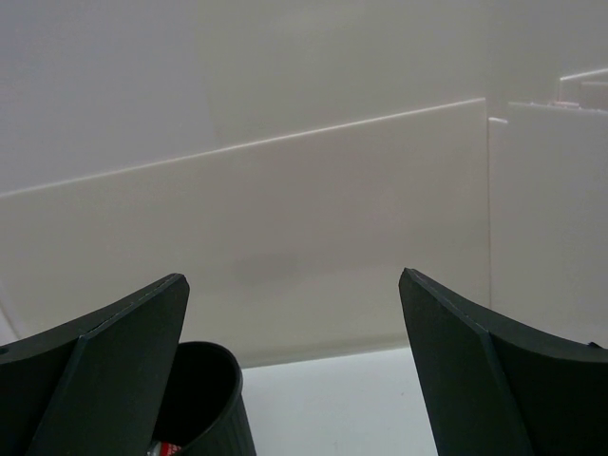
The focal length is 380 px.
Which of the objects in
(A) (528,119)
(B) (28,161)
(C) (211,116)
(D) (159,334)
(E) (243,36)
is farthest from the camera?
(B) (28,161)

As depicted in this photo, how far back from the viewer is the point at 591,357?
0.061m

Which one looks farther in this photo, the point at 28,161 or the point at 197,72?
the point at 28,161

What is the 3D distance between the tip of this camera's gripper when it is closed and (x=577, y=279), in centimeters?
56.6

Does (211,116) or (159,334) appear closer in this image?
(159,334)

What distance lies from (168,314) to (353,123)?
68.1 cm

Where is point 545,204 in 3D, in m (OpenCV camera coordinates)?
(0.383, -0.042, 0.594)

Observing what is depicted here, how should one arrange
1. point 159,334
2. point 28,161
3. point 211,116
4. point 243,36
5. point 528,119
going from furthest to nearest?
point 28,161
point 211,116
point 243,36
point 528,119
point 159,334

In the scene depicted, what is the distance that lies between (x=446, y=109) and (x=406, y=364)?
564 mm

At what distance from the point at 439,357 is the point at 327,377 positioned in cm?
82.9

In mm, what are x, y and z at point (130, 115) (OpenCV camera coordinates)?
(-364, -239, 773)

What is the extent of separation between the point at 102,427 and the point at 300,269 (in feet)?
2.599

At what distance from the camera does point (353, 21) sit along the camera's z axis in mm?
691

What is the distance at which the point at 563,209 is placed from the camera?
0.550 metres

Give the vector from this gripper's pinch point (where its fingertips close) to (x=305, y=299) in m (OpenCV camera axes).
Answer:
(0.004, 0.147, 0.760)

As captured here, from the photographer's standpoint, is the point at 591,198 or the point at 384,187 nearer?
the point at 591,198

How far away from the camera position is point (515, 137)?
649 millimetres

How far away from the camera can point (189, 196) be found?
823mm

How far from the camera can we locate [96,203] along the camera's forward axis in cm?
84.2

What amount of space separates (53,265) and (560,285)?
1071mm

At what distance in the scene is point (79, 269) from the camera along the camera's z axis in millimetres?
911

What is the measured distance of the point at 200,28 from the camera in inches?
27.83

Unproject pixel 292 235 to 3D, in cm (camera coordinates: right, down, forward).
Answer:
(-3.1, 1.0, 84.5)

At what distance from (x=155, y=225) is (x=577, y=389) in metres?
0.890

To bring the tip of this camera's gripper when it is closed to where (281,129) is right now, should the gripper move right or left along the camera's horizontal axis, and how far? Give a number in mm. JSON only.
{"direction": "left", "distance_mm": 45}

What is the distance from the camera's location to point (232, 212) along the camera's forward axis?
83.3 cm

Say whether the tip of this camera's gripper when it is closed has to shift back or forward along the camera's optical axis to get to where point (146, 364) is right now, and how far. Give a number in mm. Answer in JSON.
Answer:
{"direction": "back", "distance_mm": 38}
